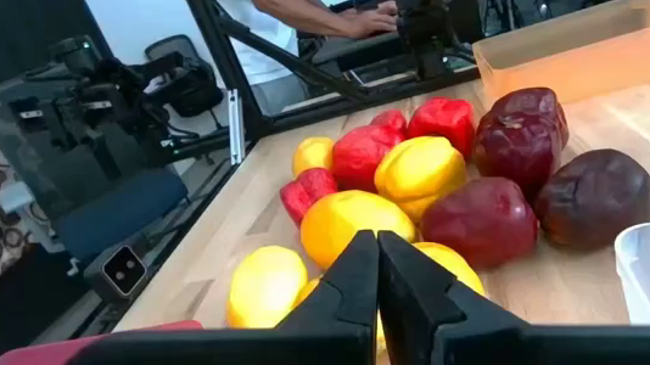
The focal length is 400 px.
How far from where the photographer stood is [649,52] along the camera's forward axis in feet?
1.435

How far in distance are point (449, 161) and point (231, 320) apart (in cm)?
22.6

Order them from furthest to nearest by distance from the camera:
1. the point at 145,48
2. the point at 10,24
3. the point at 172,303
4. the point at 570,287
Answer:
the point at 145,48, the point at 10,24, the point at 172,303, the point at 570,287

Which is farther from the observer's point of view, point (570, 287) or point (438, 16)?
point (438, 16)

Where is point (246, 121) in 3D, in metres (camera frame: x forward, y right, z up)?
(0.794, -0.156, 0.123)

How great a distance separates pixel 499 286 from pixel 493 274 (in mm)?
13

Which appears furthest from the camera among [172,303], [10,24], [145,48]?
[145,48]

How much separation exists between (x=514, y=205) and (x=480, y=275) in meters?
0.064

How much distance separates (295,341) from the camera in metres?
0.036

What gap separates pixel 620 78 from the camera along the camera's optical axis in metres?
0.458

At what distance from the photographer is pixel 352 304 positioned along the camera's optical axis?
66 millimetres

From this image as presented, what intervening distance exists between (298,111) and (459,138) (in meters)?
0.461

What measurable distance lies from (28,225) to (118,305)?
5.726 feet

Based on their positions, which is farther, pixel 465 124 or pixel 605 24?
pixel 605 24

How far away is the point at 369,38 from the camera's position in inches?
39.81

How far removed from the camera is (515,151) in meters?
0.308

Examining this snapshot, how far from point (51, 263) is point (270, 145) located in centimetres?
171.7

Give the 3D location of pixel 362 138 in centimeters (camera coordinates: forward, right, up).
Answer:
(42.7, 4.1, 4.8)

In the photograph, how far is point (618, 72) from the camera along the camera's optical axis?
0.454 metres

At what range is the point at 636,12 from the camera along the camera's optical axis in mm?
570

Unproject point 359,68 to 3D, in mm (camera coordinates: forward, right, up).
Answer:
(1070, 95, 310)

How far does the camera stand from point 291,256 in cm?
31.2
